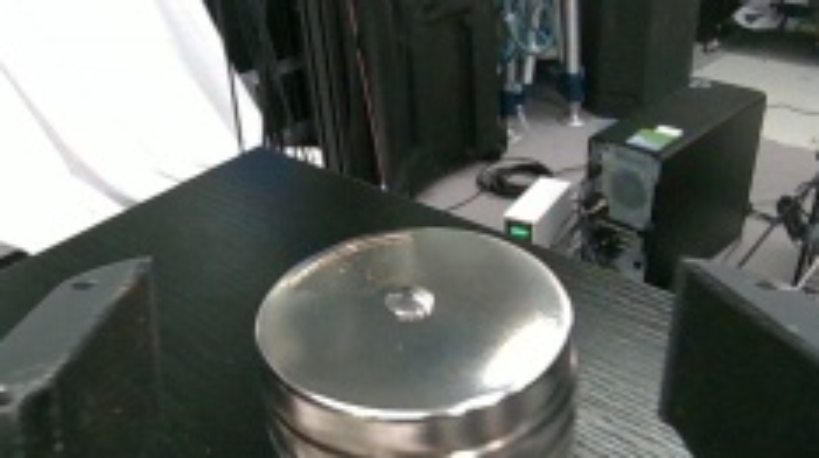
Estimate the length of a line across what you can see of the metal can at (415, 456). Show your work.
Real size ≈ 3.7 cm
Opposite edges: (278, 456), (568, 456)
Apparent size = 568 - 278 = 290 px
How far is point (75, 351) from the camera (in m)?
0.074
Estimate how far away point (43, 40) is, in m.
1.663
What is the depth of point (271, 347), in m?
0.099
